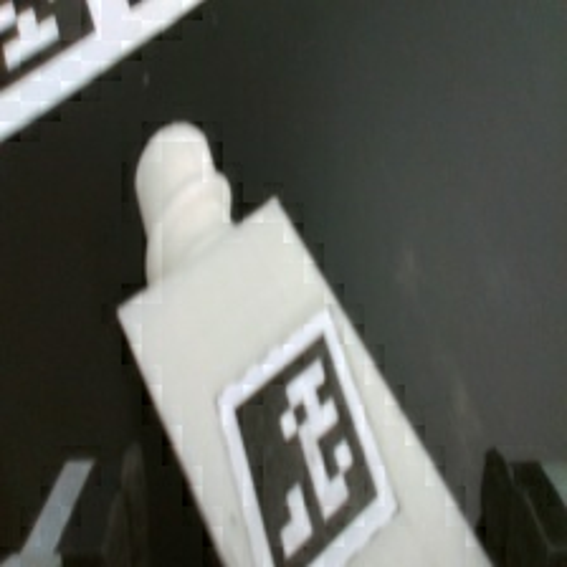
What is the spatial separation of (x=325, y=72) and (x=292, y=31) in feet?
0.056

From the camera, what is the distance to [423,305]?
0.124 metres

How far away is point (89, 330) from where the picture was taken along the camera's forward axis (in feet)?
0.384

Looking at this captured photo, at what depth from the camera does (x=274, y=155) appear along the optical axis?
0.454ft

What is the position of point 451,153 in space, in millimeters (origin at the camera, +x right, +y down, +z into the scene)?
(58, -25, 142)

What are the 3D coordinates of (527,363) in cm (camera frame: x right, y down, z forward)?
(7.2, 1.4, 12.0)

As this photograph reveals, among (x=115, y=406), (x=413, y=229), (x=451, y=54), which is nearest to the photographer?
(x=115, y=406)

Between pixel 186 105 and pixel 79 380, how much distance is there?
0.063 m

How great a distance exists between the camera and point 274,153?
13.9 cm

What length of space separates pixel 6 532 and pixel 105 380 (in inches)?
1.21

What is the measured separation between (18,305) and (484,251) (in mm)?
144

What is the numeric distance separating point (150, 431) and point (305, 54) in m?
0.094

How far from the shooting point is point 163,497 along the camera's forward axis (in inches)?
4.12

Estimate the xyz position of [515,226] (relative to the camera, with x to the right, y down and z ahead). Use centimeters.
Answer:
(7.6, -1.0, 13.4)

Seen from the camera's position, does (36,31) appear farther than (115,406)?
Yes

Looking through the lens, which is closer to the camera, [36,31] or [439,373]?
[439,373]

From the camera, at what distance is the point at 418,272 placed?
127 mm

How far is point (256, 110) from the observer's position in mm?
144

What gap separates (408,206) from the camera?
13.5cm

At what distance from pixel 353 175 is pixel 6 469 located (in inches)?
4.43

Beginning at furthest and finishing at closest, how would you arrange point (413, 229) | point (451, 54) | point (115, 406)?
point (451, 54) > point (413, 229) > point (115, 406)

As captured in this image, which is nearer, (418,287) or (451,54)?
(418,287)

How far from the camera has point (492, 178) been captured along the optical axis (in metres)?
0.139
